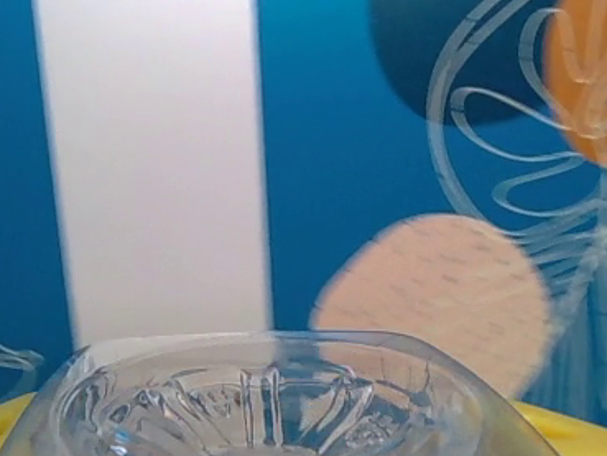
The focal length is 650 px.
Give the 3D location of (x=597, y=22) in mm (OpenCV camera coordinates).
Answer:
(189, -132, 418)

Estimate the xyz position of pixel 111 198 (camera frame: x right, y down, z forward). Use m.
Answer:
(-0.117, -0.018, 0.387)

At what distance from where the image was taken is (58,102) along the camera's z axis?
36.6 cm

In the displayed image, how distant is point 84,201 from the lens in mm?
384

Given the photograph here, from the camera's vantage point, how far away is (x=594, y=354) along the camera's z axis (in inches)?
19.18

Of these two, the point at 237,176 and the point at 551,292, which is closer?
the point at 237,176

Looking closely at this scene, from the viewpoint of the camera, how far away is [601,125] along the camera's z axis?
1.436ft

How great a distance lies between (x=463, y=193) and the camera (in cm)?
43.1

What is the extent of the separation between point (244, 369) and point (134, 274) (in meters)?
0.294

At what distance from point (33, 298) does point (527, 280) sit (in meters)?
0.328

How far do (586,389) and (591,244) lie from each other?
0.113m

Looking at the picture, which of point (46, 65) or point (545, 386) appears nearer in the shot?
point (46, 65)

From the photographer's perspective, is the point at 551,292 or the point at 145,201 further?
the point at 551,292

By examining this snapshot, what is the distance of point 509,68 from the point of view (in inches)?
16.31

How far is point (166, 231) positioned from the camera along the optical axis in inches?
15.71

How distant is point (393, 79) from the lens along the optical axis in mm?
402

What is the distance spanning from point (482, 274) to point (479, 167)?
0.075m
